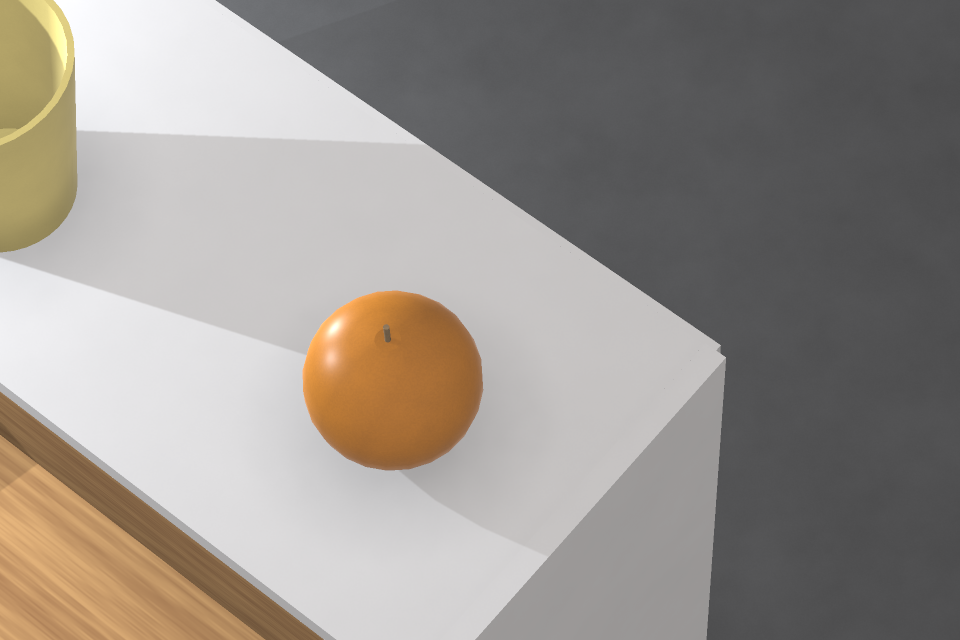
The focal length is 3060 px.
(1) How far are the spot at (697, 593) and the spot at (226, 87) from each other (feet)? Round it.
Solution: 1 foot
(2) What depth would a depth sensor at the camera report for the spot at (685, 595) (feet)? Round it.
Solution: 5 feet
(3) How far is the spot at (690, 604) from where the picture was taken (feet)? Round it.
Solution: 5 feet
